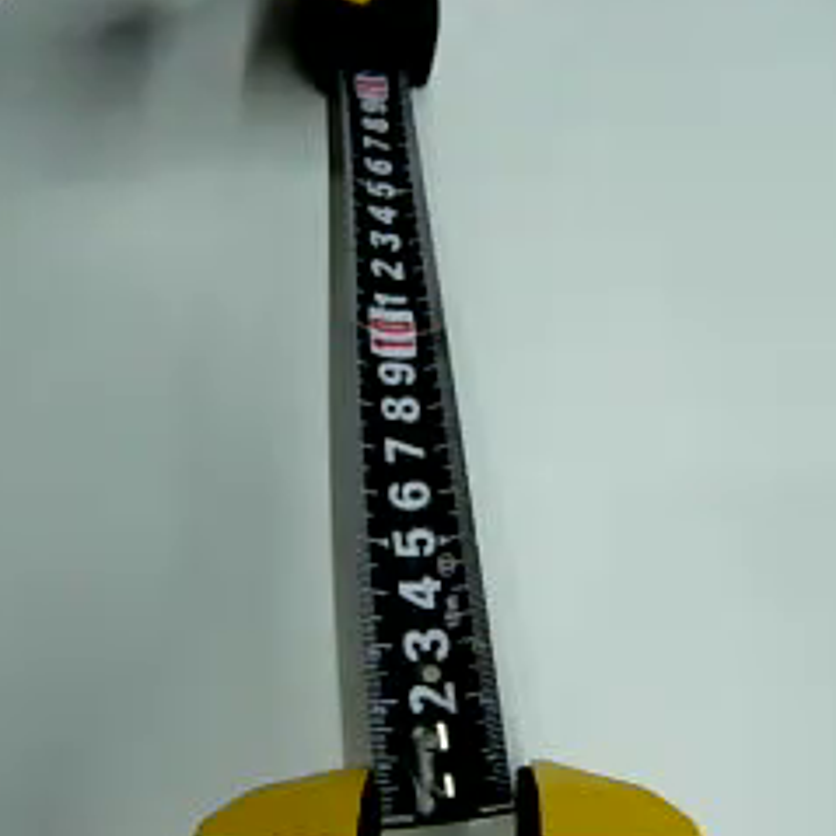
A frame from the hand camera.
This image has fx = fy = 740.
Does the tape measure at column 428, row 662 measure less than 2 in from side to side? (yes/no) yes
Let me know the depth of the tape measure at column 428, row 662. 12.2 cm
